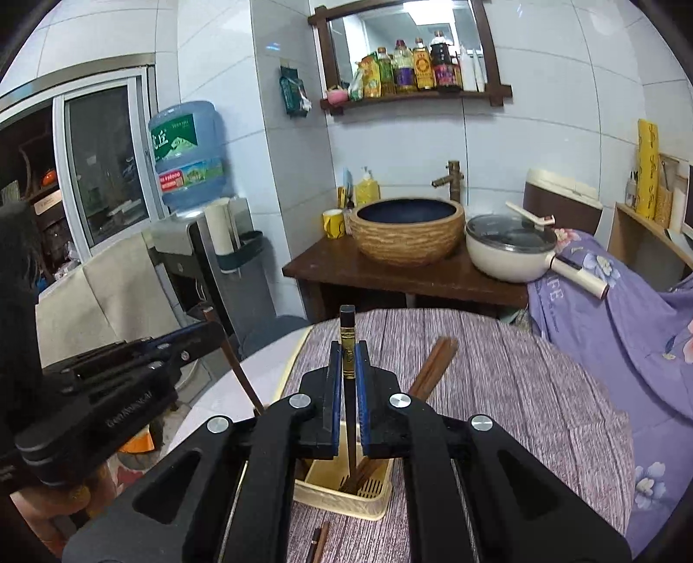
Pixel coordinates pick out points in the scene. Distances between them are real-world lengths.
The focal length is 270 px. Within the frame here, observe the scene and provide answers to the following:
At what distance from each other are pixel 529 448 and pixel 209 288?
974 mm

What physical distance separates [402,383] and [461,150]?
884mm

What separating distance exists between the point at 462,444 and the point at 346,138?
1.197 metres

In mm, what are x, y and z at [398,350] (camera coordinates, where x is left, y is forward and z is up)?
(-101, 500, -139)

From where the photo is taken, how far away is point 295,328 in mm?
1027

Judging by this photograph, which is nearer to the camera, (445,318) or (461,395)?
(461,395)

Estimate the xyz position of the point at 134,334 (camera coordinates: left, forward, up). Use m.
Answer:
(0.882, 0.833, -0.230)

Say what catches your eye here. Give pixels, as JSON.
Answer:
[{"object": "gold band", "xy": [348, 347]}]

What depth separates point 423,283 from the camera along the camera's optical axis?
27.88 inches

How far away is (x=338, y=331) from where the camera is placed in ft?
1.853

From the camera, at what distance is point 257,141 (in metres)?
0.791

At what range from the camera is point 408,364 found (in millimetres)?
468

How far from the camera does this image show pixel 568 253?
52.5cm

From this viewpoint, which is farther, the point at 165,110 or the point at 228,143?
the point at 228,143

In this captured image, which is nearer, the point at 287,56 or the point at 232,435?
the point at 232,435

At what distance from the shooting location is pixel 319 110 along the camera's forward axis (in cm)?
98.9

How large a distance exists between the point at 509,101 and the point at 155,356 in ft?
3.772

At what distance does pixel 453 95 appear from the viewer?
0.718 meters
